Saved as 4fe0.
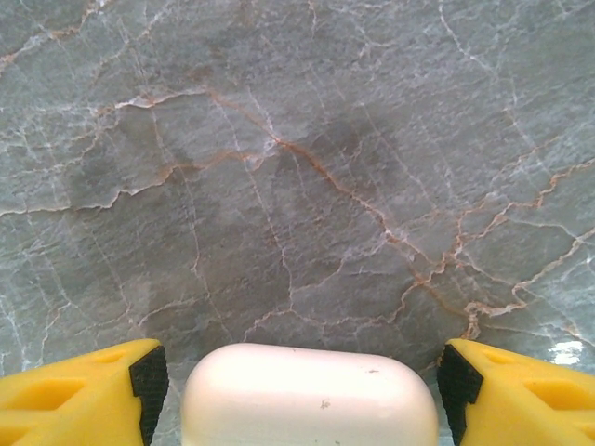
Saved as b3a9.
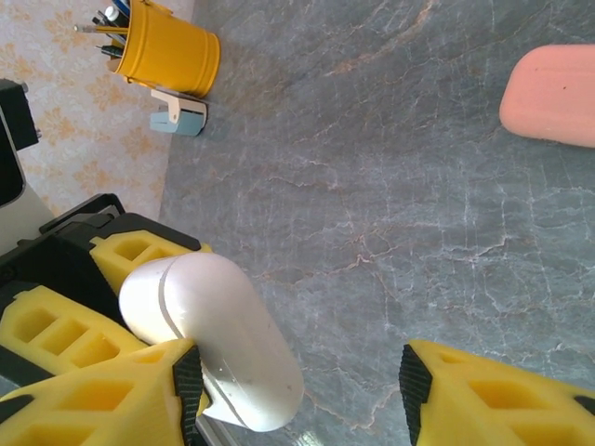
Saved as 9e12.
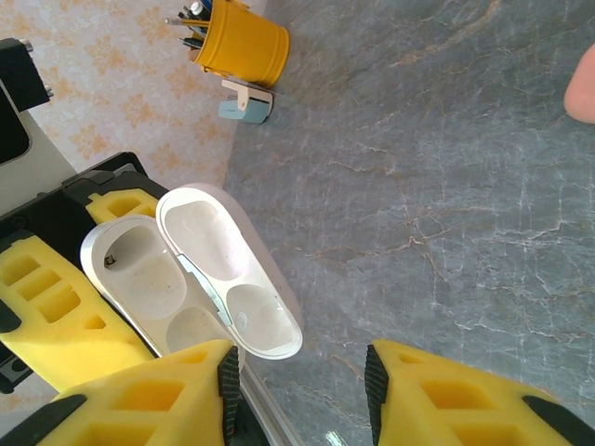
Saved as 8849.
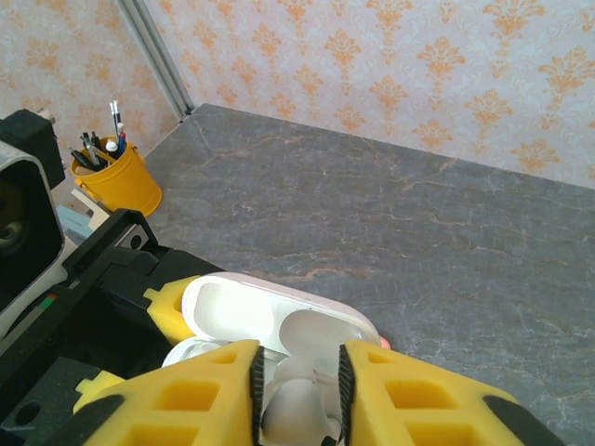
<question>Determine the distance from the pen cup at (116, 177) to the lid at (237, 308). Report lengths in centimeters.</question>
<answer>52.2 centimetres</answer>
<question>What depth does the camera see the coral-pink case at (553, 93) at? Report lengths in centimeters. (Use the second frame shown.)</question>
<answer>17.2 centimetres</answer>
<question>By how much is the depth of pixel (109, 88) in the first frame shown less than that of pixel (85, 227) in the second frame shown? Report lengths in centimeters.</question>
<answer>4.9 centimetres</answer>
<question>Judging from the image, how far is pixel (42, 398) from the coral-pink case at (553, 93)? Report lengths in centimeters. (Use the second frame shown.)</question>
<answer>21.8 centimetres</answer>
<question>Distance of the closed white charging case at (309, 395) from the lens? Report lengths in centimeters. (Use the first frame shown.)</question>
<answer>7.7 centimetres</answer>
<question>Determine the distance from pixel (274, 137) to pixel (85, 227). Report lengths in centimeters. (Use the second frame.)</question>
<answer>26.0 centimetres</answer>
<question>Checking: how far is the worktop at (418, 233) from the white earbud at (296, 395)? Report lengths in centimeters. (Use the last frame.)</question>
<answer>44.1 centimetres</answer>
